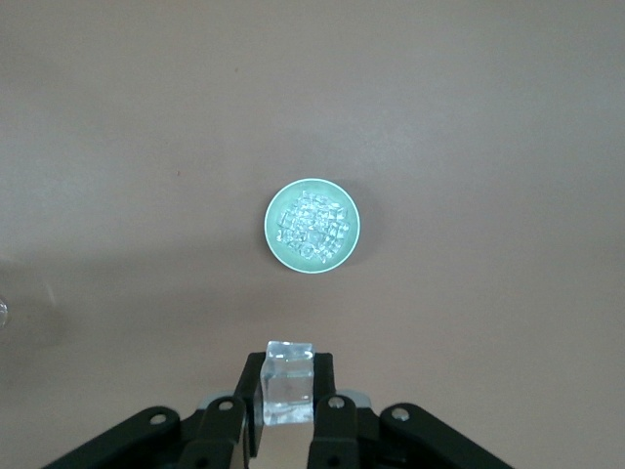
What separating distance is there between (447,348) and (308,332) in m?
0.23

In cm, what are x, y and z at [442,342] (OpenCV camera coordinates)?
(20.8, 17.2, 61.0)

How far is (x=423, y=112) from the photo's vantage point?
1.843 feet

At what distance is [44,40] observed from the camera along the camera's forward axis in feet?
1.79

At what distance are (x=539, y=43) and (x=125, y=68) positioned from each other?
61.0 cm

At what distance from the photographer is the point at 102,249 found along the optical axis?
58.8 cm

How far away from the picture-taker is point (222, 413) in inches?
4.40

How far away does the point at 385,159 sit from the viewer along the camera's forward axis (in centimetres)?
57.1

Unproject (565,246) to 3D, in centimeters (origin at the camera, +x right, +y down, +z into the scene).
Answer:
(39.6, 1.7, 59.0)

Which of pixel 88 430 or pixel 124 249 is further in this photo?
pixel 88 430

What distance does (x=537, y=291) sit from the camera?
23.61 inches

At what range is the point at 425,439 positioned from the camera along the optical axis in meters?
0.10

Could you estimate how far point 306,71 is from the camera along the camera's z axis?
0.55 m

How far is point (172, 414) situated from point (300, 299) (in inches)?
19.33

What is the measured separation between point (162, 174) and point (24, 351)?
14.65 inches

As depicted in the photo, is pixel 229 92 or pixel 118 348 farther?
pixel 118 348

